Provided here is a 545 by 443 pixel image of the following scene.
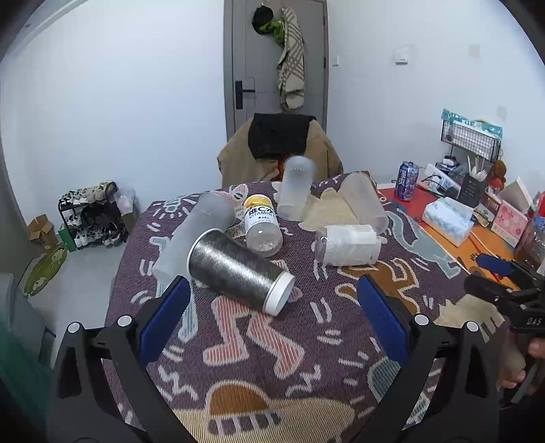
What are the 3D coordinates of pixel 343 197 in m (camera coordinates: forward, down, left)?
(0.513, -0.054, -0.182)

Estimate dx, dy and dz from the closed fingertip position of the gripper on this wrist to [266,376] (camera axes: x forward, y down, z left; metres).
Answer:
(0.062, 0.149, 0.006)

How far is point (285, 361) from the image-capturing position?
0.690 ft

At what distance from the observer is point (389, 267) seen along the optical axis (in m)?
0.335

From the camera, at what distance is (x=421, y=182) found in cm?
67.3

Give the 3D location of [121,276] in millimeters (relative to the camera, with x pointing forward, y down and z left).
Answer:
(284, 100, 261)

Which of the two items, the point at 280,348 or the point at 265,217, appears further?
the point at 265,217

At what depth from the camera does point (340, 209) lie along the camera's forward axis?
496 mm

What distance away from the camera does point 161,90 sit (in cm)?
120.3

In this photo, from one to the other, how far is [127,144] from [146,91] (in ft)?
1.486

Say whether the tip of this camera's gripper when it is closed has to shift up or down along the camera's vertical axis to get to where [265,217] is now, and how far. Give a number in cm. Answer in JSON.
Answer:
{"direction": "up", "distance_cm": 3.6}

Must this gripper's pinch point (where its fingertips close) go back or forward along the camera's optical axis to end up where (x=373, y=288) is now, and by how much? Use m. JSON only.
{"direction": "back", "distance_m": 0.037}

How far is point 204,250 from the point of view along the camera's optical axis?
268mm

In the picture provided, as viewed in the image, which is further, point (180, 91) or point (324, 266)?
point (180, 91)

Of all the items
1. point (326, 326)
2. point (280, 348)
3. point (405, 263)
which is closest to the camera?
point (280, 348)

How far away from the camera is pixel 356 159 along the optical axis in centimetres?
147.6

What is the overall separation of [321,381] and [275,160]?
37.19 inches

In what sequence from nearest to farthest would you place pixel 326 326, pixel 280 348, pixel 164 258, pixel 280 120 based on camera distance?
1. pixel 280 348
2. pixel 326 326
3. pixel 164 258
4. pixel 280 120

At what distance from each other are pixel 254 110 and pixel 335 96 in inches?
27.37

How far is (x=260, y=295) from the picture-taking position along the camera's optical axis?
9.48 inches

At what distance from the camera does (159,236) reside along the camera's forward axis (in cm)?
39.0

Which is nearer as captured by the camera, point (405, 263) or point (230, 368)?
point (230, 368)

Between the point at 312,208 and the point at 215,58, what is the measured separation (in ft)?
4.823

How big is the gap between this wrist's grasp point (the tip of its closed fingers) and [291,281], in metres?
0.142

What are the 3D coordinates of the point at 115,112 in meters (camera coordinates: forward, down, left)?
(1.131, -0.823, 1.222)

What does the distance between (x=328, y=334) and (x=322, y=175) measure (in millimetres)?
772

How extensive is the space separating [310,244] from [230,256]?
0.601ft
